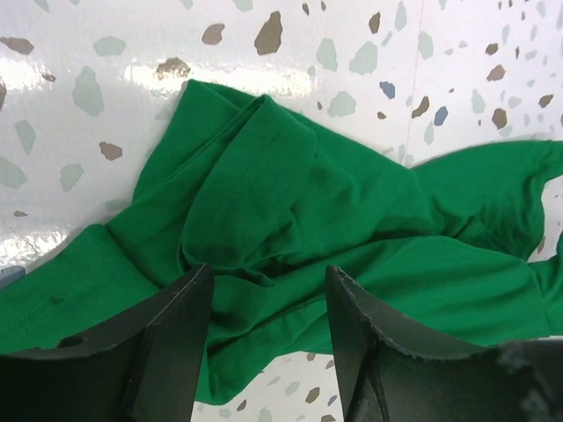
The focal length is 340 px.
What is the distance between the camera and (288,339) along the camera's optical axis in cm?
21.5

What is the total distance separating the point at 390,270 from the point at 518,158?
17.2 cm

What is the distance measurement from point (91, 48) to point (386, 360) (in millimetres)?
180

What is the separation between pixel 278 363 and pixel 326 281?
5.83 inches

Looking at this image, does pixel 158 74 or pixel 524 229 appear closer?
pixel 158 74

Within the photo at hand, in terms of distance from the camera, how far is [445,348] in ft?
0.201

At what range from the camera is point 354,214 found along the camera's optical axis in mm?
217

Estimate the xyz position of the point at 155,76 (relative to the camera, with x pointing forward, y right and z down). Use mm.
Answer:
(174, -67, -70)

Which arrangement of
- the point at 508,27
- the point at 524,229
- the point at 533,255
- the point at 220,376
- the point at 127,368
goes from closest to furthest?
the point at 127,368 → the point at 220,376 → the point at 508,27 → the point at 524,229 → the point at 533,255

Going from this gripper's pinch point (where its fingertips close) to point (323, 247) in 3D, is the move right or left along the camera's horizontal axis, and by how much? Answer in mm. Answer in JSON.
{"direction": "right", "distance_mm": 31}

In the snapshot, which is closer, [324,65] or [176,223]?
[176,223]

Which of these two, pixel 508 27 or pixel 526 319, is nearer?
pixel 508 27

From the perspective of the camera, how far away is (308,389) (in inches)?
11.22

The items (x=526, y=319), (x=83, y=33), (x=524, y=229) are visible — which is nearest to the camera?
(x=83, y=33)

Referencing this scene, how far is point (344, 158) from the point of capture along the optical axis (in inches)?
8.48

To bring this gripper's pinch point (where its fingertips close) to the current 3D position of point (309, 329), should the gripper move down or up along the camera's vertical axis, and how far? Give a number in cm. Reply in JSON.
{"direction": "down", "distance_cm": 5.1}

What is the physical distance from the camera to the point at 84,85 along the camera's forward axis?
162 mm

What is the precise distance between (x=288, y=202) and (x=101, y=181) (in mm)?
98

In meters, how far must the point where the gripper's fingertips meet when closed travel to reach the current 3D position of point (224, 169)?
0.055

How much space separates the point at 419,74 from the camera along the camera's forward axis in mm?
244

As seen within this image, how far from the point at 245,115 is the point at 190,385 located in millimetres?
124

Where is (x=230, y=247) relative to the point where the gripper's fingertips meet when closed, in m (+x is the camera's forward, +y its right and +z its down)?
(0.032, -0.022, -0.007)

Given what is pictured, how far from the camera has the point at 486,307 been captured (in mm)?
282

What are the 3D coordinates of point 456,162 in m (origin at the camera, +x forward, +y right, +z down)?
(0.280, 0.140, -0.042)

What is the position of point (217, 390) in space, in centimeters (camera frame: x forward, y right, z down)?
(19.8, -4.0, 10.3)

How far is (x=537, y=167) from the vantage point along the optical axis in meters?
0.317
